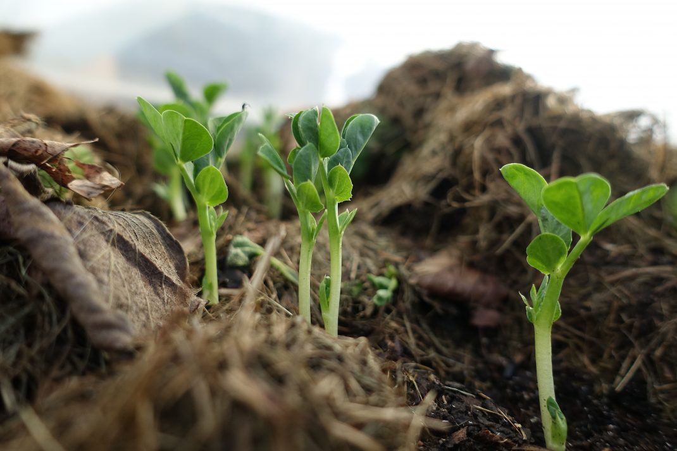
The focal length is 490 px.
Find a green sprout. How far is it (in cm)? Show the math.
Position in the image: (335, 188)
Edges: (322, 107), (325, 328)
Apparent size = sqrt((325 - 322)^2 + (328 - 107)^2) = 221 px
Real size ≈ 7.6 cm
Depth = focal length * real size / apparent size = 490 * 7.6 / 221 = 16.9 cm
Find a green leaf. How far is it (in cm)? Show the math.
Position in the image: (628, 205)
Edges: (590, 228), (666, 185)
Apparent size = sqrt((666 - 590)^2 + (228 - 185)^2) = 87 px
Real size ≈ 2.6 cm
Depth = focal length * real size / apparent size = 490 * 2.6 / 87 = 14.6 cm
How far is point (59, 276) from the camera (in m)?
0.13
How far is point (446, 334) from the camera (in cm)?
22.6
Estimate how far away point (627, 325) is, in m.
0.22
